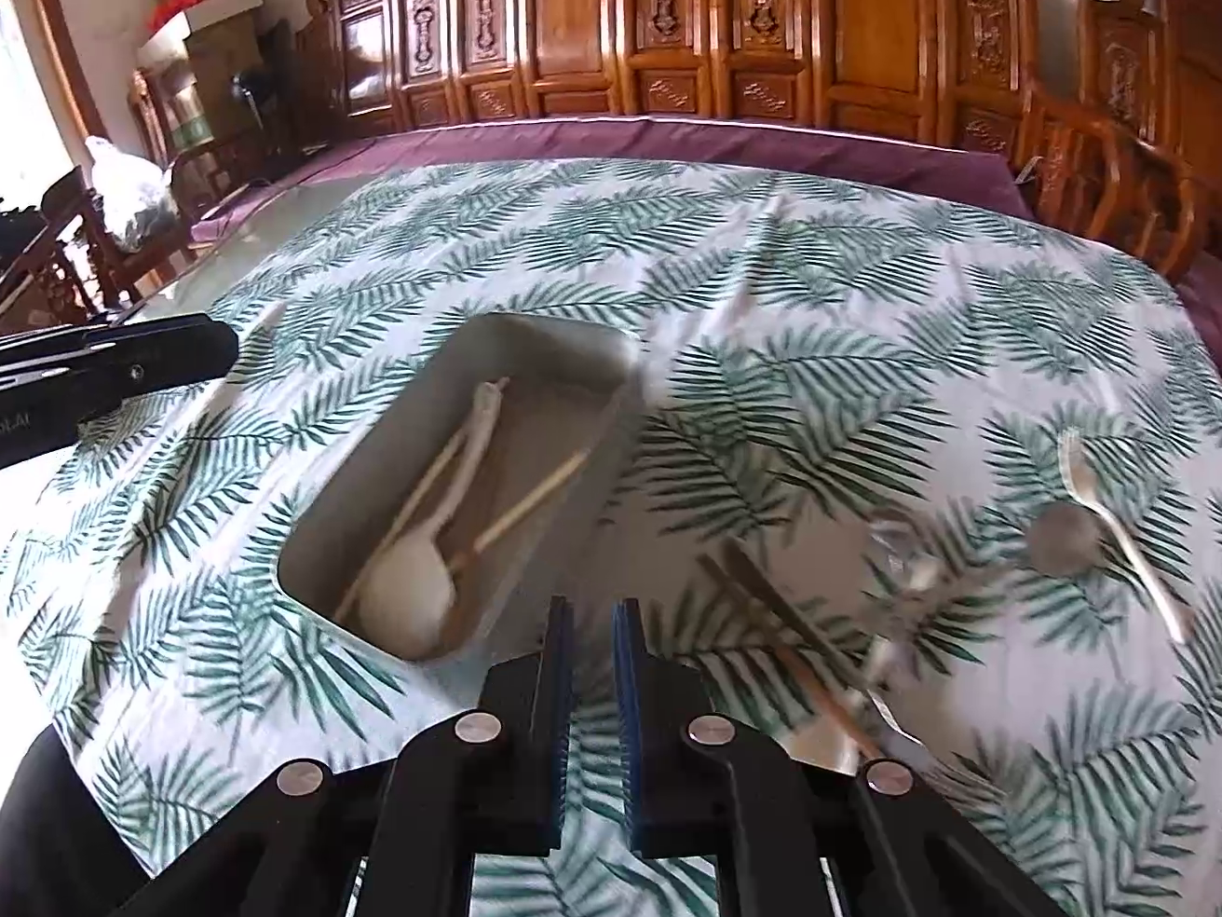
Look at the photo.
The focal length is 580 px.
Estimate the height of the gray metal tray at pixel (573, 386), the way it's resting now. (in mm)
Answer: 54 millimeters
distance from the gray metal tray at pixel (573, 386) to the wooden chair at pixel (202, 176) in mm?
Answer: 1740 millimeters
